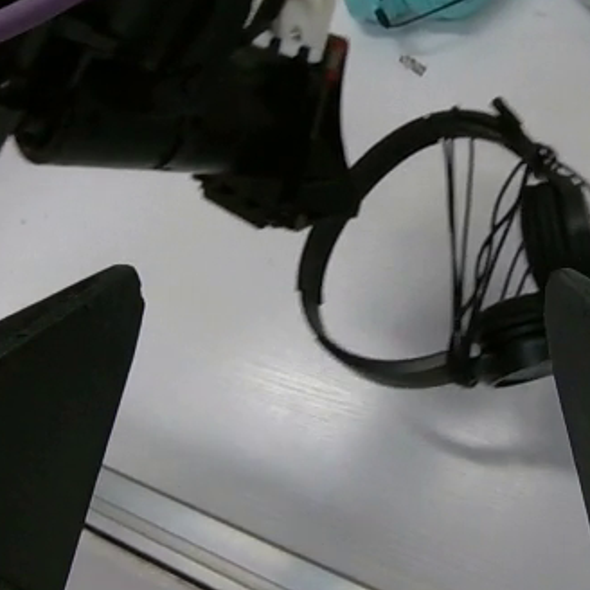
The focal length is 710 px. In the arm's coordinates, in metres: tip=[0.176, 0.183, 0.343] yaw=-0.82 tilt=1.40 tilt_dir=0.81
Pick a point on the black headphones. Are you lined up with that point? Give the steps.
Black headphones: at (500, 348)
Where the gripper would land if it went straight down: (545, 488)
Error right in the image ≈ 0.003 m
Error up in the image ≈ 0.043 m
Image right, in the arm's axes = (cos(yaw), sin(yaw)) = (cos(-0.82), sin(-0.82)) = (0.682, -0.731)
Image up, in the arm's axes = (-sin(yaw), cos(yaw)) = (0.731, 0.682)
Move = error right × image right + error up × image up = 0.003 × (0.682, -0.731) + 0.043 × (0.731, 0.682) = (0.033, 0.027) m
New position = tip + move = (0.176, 0.183) + (0.033, 0.027) = (0.209, 0.210) m
Distance to move = √(0.033² + 0.027²) = 0.043 m
Lined up (within 0.02 m)? 0.043 ≥ 0.02, so no
